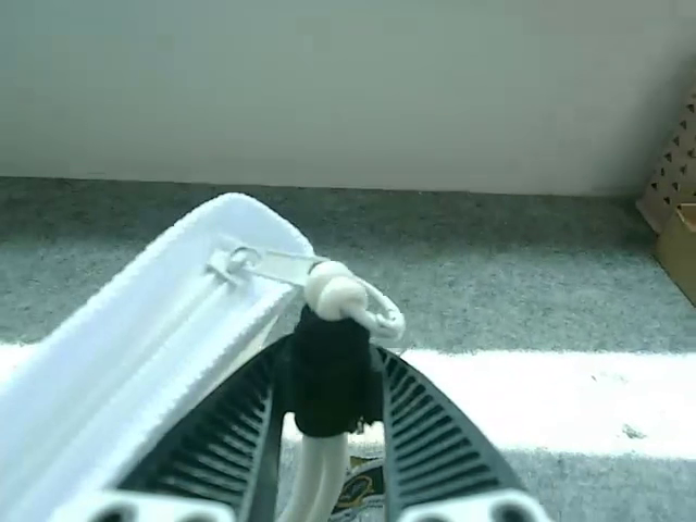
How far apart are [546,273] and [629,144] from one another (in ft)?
0.572

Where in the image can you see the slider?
(234, 262)

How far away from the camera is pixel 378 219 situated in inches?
18.35

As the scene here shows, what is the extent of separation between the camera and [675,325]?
0.384m

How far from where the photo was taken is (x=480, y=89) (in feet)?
1.440

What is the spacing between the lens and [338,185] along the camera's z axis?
1.626ft

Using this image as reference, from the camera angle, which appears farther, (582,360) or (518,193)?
(518,193)

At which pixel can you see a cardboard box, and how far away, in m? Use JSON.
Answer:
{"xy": [676, 218], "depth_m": 0.446}

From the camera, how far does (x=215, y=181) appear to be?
48.7 cm

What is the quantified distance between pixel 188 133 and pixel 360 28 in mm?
182

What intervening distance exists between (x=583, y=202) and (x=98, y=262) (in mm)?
467

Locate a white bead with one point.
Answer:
(332, 291)

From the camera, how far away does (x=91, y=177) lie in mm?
478

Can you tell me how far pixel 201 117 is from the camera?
44.5 centimetres

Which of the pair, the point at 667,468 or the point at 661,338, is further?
the point at 661,338

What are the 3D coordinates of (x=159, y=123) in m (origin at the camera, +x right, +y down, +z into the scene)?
(-0.182, -0.125, 0.446)

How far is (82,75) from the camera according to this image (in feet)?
1.366

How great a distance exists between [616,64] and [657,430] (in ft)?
1.005

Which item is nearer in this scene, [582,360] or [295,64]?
[582,360]

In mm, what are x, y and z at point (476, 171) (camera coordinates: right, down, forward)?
(117, -91, 493)
